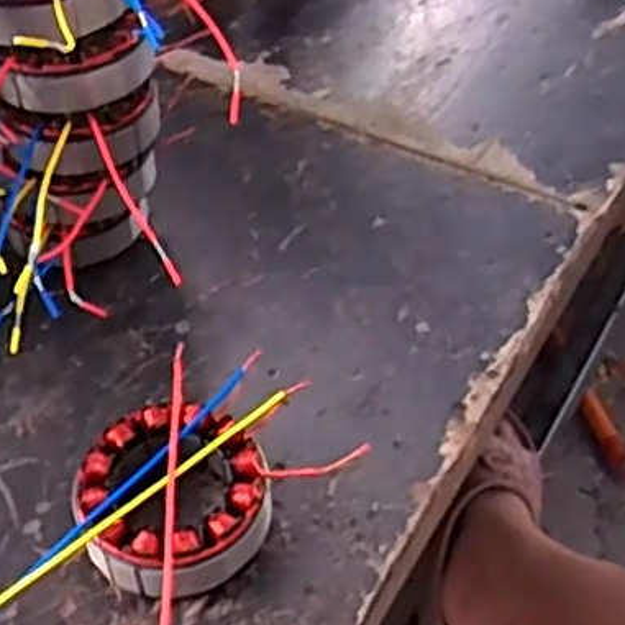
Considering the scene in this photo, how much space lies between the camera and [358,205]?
0.618 meters

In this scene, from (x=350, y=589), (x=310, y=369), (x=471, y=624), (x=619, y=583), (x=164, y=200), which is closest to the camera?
(x=350, y=589)

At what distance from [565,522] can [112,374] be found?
2.291 feet

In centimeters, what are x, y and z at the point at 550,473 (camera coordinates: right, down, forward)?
(26.6, 18.0, 111.3)

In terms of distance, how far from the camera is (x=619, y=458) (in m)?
1.117

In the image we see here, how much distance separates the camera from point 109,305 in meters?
0.551

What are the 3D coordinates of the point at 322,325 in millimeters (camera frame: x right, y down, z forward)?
(5, 7, 548)

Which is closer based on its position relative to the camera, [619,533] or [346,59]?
[346,59]

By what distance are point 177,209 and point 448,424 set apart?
0.229 metres

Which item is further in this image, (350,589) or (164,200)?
(164,200)

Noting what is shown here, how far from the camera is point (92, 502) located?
1.393ft

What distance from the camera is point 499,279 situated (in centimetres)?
57.0

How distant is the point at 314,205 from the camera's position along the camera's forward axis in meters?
0.617

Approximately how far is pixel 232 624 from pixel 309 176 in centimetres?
30.8

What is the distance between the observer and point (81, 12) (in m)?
0.450

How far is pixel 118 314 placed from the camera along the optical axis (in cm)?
55.0

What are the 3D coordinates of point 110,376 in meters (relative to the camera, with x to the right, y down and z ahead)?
(-0.110, 0.035, 0.522)

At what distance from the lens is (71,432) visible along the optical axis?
49.5cm

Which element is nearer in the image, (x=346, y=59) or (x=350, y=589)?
(x=350, y=589)

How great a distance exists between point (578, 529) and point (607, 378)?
207 mm

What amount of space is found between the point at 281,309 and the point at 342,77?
23.6 cm

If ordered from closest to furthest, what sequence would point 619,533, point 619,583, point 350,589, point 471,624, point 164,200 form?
1. point 350,589
2. point 164,200
3. point 619,583
4. point 471,624
5. point 619,533

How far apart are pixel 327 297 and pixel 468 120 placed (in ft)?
0.632
